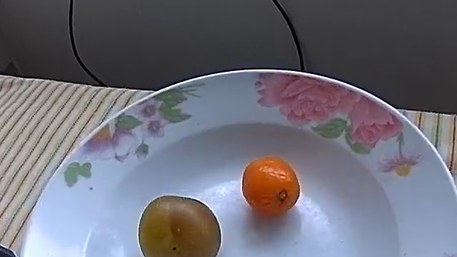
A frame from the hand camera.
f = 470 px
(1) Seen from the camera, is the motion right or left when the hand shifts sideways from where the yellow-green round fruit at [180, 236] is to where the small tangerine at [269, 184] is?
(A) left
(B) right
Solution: B
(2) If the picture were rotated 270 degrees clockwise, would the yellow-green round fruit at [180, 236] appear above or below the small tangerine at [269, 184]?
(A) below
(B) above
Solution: A
